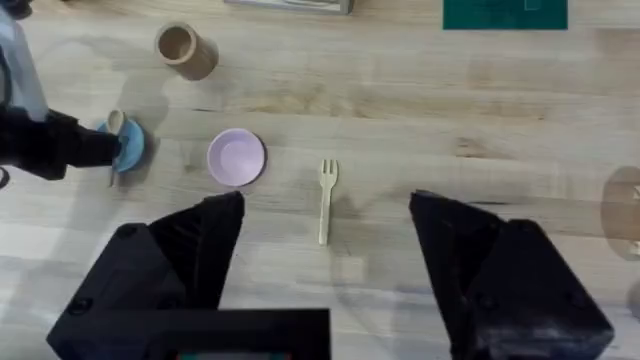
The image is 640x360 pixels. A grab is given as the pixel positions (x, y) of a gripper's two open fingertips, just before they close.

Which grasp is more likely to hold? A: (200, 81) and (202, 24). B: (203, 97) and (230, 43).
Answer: A

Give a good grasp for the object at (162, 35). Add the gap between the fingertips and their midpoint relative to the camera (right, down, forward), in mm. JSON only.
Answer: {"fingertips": [[167, 74], [206, 32]], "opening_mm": 78, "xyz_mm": [-187, -165, 498]}

